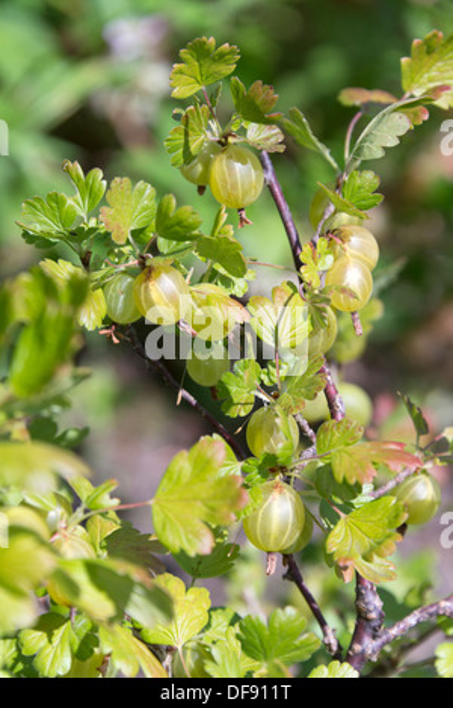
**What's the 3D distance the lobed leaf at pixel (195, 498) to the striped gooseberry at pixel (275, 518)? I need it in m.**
In the real scene, the lobed leaf at pixel (195, 498) and the striped gooseberry at pixel (275, 518) are separated by 0.035 m, point to point.

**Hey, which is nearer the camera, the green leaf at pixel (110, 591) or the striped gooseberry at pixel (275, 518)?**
Of the green leaf at pixel (110, 591) and the striped gooseberry at pixel (275, 518), the shallower in depth is the green leaf.

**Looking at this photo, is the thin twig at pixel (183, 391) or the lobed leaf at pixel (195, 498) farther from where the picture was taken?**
Given the thin twig at pixel (183, 391) and the lobed leaf at pixel (195, 498), the farther one from the lens is the thin twig.

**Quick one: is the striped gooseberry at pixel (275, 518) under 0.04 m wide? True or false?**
true

